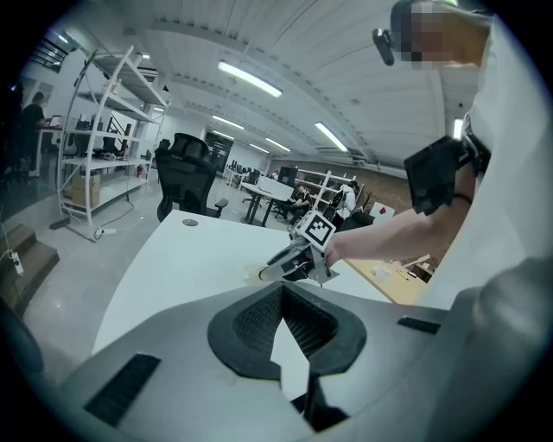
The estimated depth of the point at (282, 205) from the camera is 3.61m.
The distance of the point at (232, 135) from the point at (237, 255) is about 6.45m.
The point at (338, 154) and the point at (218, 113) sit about 4.75m from each other.
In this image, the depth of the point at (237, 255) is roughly 0.38m.
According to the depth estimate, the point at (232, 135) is 5.13m from the camera.
